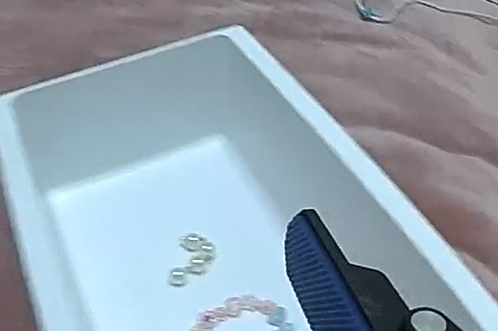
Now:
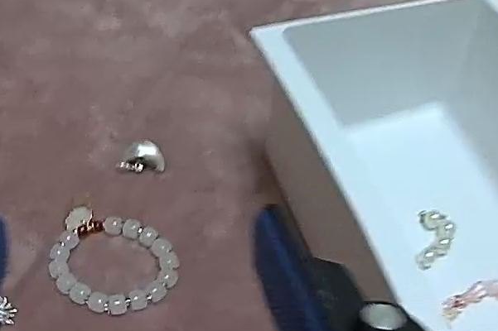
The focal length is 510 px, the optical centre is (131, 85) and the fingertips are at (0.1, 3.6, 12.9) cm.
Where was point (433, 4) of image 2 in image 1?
[180, 47]
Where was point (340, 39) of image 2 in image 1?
[71, 97]
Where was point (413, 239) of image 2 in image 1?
[167, 262]
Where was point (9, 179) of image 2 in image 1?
out of view
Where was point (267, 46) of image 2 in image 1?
out of view
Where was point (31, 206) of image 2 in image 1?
out of view
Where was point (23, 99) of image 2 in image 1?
out of view
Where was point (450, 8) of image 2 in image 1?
[198, 48]
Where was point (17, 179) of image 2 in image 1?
out of view
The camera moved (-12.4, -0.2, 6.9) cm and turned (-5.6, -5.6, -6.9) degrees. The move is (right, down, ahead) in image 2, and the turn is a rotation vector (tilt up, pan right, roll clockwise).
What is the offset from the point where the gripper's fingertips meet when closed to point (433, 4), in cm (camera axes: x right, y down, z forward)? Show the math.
In image 1: (180, 47)
Lens distortion: too large to triangulate
Depth ≈ 26.9 cm
Right of the camera ≈ 18.4 cm
Down from the camera ≈ -4.9 cm
From the fingertips = (right, down, depth) - fingertips = (18.4, -4.9, 26.9) - (0.1, 3.6, 12.9) = (18.3, -8.5, 14.0) cm
Between the fingers? no
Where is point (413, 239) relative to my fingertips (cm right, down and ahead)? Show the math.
In image 1: (167, 262)
Lens distortion: too large to triangulate
Depth ≈ 26.2 cm
Right of the camera ≈ 16.9 cm
Down from the camera ≈ 9.3 cm
From the fingertips = (right, down, depth) - fingertips = (16.9, 9.3, 26.2) - (0.1, 3.6, 12.9) = (16.8, 5.7, 13.3) cm
Between the fingers? no
